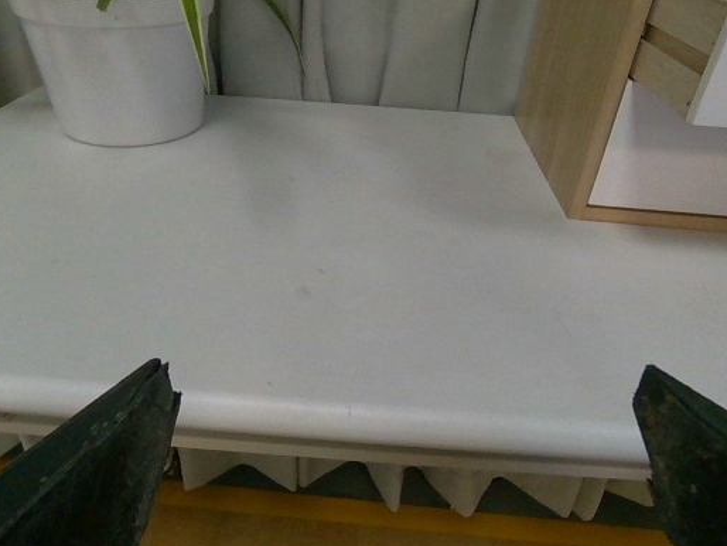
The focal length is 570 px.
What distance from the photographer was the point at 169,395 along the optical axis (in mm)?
100

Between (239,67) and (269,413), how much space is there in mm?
496

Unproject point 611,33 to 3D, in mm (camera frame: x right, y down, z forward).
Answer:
(176, -170, 405)

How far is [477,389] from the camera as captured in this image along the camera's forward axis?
1.005 ft

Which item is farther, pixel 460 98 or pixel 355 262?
pixel 460 98

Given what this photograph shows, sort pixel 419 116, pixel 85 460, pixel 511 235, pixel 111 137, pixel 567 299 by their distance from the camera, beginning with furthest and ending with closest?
1. pixel 419 116
2. pixel 111 137
3. pixel 511 235
4. pixel 567 299
5. pixel 85 460

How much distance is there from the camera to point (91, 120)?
0.509m

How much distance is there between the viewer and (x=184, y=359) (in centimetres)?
30.7

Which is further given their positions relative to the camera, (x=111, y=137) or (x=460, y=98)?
(x=460, y=98)

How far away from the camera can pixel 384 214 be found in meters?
0.466

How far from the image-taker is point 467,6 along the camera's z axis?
60.5cm

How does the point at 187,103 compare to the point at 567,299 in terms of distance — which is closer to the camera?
the point at 567,299

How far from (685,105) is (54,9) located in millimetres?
457

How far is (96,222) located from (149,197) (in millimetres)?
51

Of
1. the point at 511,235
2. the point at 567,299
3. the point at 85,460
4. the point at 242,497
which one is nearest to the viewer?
the point at 85,460

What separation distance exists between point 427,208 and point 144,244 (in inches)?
8.93

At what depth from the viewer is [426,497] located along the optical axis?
3.472 feet

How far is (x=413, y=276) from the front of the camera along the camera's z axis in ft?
1.294

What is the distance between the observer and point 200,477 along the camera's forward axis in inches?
39.98

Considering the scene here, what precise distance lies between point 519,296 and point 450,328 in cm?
6.5

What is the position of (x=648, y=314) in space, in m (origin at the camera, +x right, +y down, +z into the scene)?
(0.188, 0.028, 0.378)

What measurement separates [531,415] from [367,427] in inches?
3.38

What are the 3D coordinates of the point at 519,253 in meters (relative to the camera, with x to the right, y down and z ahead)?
(0.117, -0.014, 0.427)
